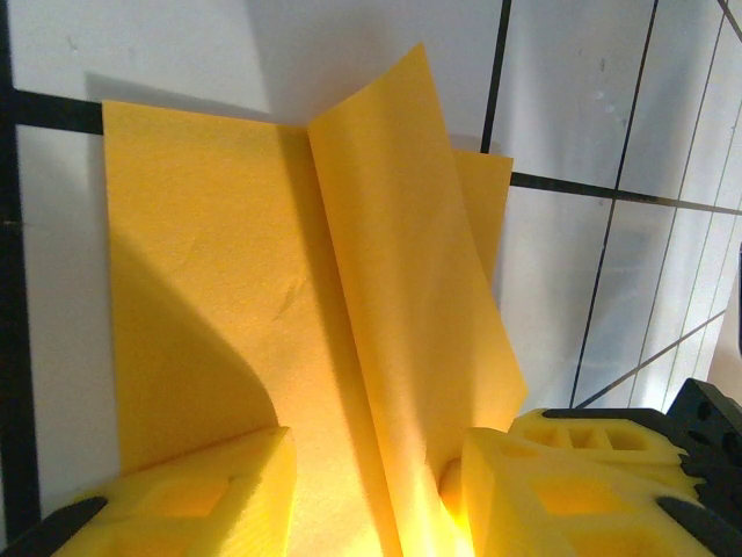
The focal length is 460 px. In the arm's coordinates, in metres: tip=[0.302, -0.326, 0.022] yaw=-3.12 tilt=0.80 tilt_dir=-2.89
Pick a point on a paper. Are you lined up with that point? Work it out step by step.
Paper: pixel (235, 342)
Where the gripper would land if it went straight down: (335, 422)
Gap right in the image: about -0.021 m
Gap up in the image: about 0.026 m
Image right, in the arm's axes = (cos(yaw), sin(yaw)) = (cos(-3.12), sin(-3.12)) = (-1.000, -0.022)
Image up, in the arm's axes = (-sin(yaw), cos(yaw)) = (0.022, -1.000)
Move = gap right * image right + gap up * image up = -0.021 * (-1.000, -0.022) + 0.026 * (0.022, -1.000) = (0.022, -0.026) m
Goal = tip + move = (0.302, -0.326) + (0.022, -0.026) = (0.324, -0.352) m
Length of the move = sqrt(0.022^2 + (-0.026)^2) = 0.034 m
Lined up (within 0.02 m)? 0.034 >= 0.02, so no
